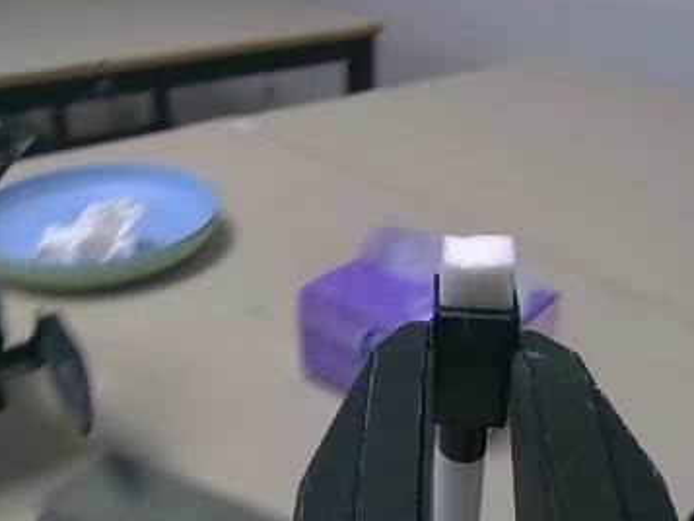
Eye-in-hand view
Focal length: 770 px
The surface at (119, 426) and the surface at (496, 405) sit about thirty-five centimetres from each other.
From the viewpoint of this photo, the surface at (584, 339) is fifty-one centimetres away.
In this image, the depth of the surface at (677, 492) is roughly thirty-seven centimetres.
The surface at (121, 418) is at a depth of forty-three centimetres.
Between the surface at (119, 426) and the surface at (496, 405), the one that comes first in depth is the surface at (496, 405).
The z-distance from the camera to the surface at (8, 440) is forty-one centimetres.
Relative to the camera, the surface at (549, 389) sits at a depth of ten centimetres.
